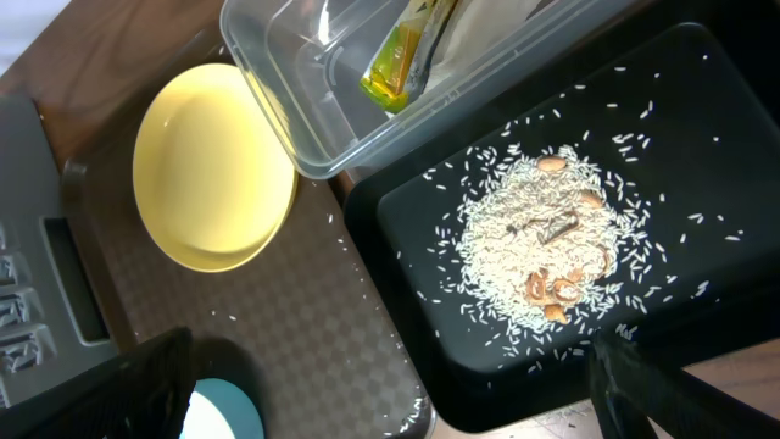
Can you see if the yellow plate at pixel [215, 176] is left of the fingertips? Yes
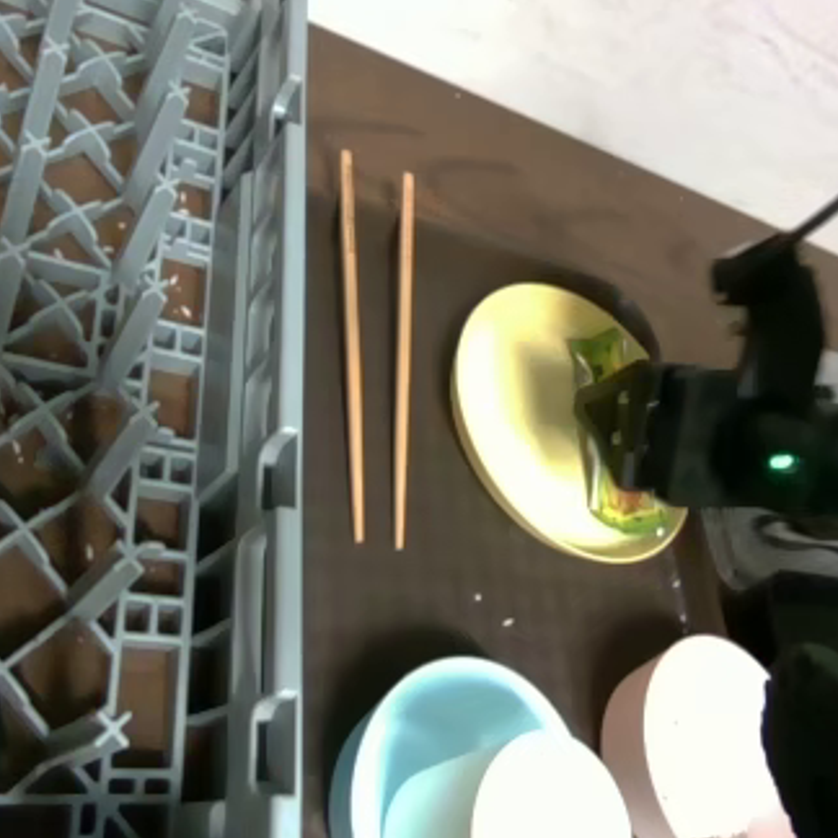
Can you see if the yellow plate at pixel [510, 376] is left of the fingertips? No
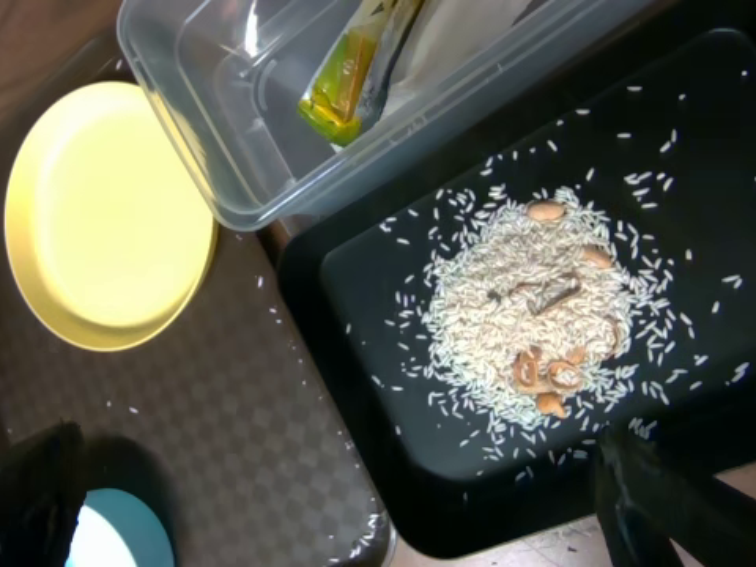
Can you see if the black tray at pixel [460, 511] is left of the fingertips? No
